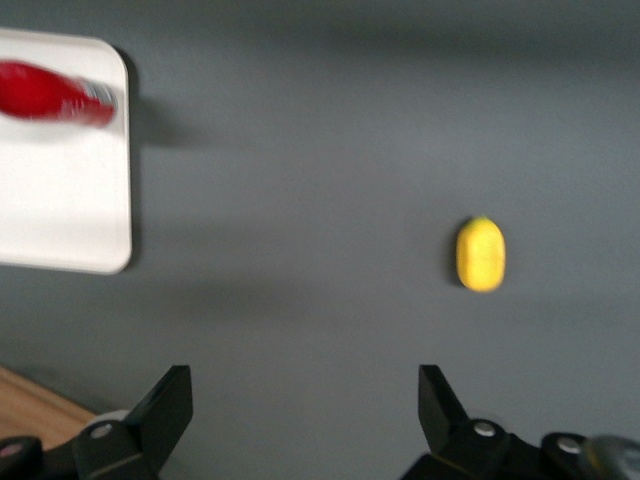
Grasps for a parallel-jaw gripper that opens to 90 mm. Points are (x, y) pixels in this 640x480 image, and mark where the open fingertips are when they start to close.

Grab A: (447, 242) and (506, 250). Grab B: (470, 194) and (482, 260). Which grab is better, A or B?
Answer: A

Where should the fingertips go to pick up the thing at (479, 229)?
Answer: [[445, 258], [505, 246]]

